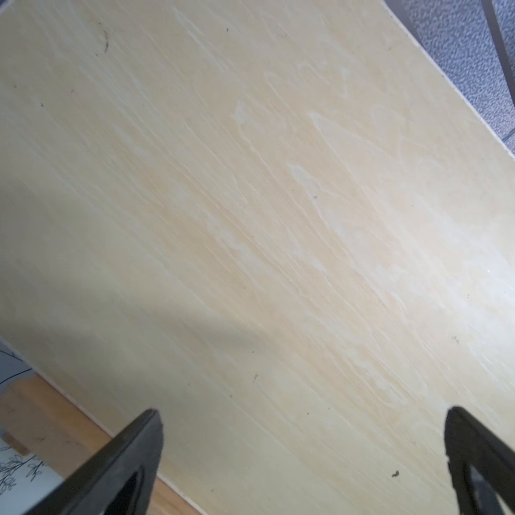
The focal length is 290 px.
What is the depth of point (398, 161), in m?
0.172
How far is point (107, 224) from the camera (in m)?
0.158
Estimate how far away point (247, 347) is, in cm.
17.8
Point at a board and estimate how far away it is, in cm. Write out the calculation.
Location: (240, 222)
Opposite edges: (109, 432), (430, 60)
Size in pixels = √((430 − 109)² + (432 − 60)²) = 491 px
Real size ≈ 28.4 cm
Depth = focal length × real size ÷ size in pixels = 290 × 28.4 ÷ 491 = 16.8 cm
